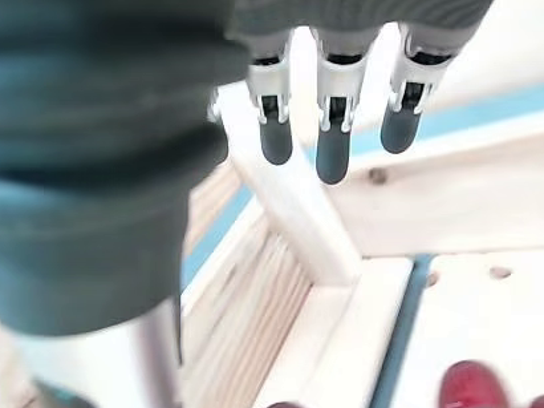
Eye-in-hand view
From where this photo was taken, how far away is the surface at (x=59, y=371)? 6.2 centimeters.
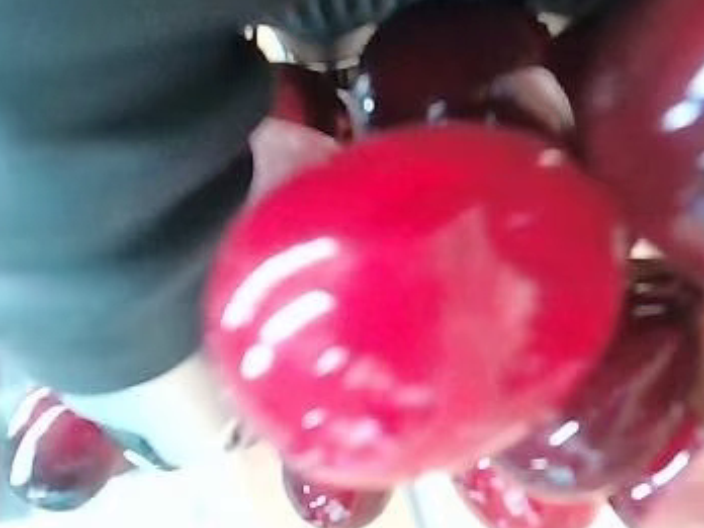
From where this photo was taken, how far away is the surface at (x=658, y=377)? 7.2 centimeters.
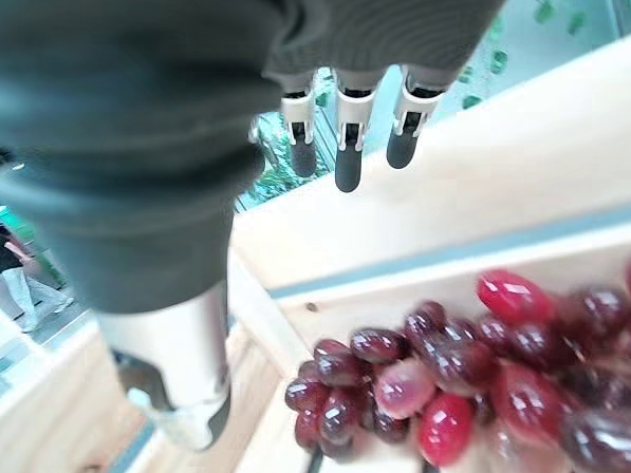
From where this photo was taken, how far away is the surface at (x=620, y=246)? 12.7 centimeters.
